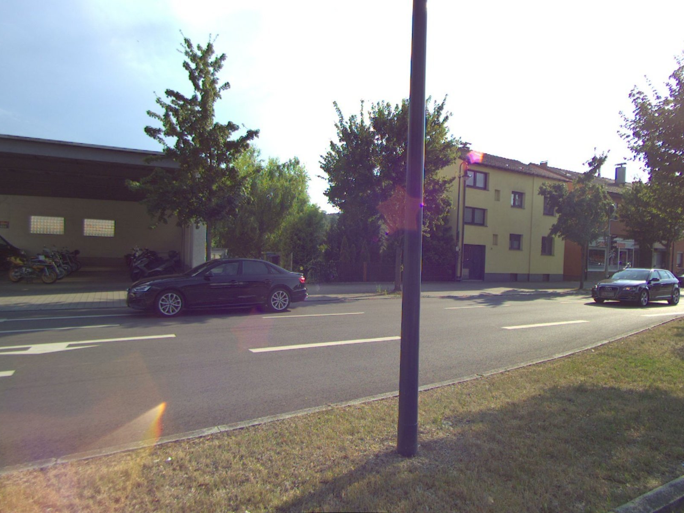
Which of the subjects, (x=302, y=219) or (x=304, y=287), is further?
(x=302, y=219)

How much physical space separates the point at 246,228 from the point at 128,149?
36.0 ft

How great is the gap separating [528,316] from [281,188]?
803 inches

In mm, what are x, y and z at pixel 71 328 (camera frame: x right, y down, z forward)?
(-5275, 1338, 8271)

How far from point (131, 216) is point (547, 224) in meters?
30.2

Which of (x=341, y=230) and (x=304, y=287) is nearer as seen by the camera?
(x=304, y=287)

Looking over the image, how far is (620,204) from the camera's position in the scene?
29811 millimetres

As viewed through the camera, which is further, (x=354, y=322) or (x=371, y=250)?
(x=371, y=250)

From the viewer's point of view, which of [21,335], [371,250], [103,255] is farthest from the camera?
[103,255]

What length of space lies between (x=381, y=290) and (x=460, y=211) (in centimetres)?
1049

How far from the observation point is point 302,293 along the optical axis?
39.8 feet

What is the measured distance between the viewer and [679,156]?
7225 mm

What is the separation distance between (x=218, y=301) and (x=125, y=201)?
26.9 m

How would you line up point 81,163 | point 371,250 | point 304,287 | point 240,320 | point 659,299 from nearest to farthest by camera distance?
point 240,320, point 304,287, point 659,299, point 81,163, point 371,250

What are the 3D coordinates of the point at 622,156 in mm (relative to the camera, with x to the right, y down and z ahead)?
(5077, -1737, 7548)

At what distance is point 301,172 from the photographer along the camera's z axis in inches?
1178

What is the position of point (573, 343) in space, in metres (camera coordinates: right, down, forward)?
(4.12, 1.49, 7.40)

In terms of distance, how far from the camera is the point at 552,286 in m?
23.4

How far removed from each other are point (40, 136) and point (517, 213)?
85.3ft

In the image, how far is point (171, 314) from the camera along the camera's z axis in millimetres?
10166

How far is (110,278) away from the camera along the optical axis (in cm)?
1846

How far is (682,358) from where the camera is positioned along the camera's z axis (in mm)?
5914

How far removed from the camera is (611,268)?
34.6 m
